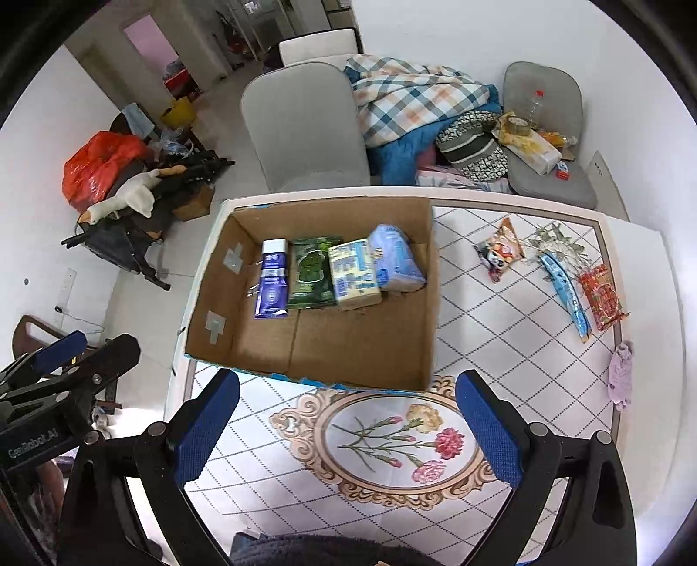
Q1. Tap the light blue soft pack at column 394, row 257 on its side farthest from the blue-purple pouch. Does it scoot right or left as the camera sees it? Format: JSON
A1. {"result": "left"}

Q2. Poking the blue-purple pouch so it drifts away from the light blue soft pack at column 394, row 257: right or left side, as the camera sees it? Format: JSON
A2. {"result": "right"}

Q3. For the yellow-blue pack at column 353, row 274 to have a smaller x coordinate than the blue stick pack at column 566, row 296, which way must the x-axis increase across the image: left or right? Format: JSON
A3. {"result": "right"}

